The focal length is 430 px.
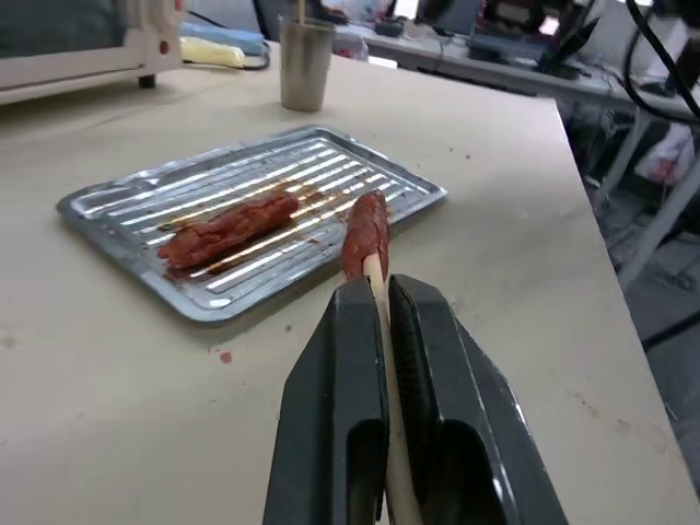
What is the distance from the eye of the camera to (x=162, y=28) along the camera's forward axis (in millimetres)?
424

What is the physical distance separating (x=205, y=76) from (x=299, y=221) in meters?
0.383

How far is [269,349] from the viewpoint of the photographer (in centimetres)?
17.9

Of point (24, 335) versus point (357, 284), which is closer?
point (357, 284)

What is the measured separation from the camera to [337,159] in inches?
13.91

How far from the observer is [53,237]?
220 mm

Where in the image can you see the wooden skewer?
(385, 360)

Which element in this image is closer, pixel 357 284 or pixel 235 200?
pixel 357 284

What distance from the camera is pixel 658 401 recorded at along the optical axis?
0.186 m

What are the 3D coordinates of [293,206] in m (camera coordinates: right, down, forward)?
(-0.034, -0.035, 0.264)

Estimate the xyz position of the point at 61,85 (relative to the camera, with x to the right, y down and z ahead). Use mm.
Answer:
(-234, -145, 347)

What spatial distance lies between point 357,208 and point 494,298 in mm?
113

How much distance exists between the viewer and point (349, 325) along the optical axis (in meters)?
0.074

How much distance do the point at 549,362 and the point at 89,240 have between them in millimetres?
236

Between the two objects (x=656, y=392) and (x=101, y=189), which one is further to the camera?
(x=101, y=189)

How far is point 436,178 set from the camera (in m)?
0.362

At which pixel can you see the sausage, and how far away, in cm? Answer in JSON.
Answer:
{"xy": [364, 231], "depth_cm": 13.3}

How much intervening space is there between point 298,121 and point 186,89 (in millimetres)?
147

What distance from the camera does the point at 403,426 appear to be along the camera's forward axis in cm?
6.9
